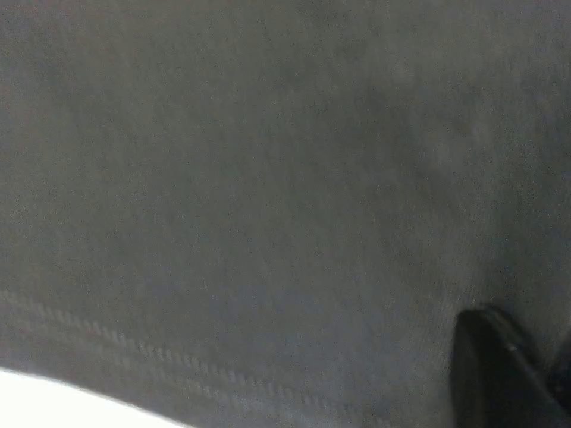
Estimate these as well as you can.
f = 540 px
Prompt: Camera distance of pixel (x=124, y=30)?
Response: 11.9 cm

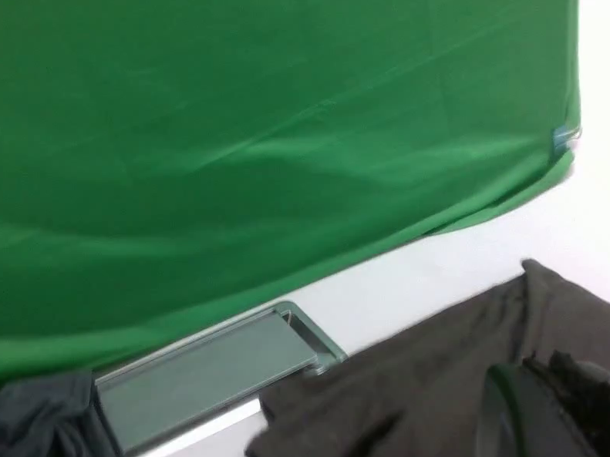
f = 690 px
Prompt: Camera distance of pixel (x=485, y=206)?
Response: 79.0 cm

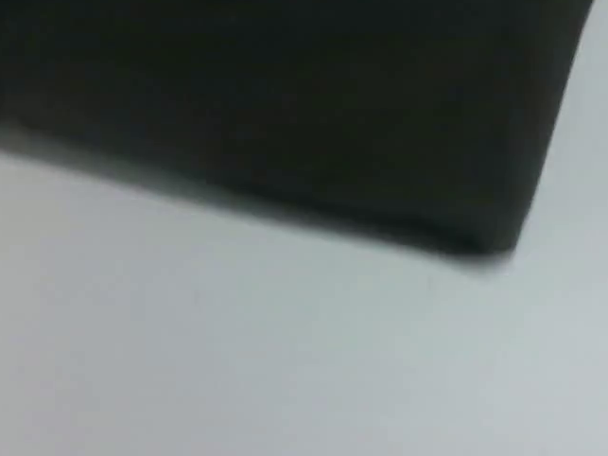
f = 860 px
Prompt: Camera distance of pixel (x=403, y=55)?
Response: 40.9 cm

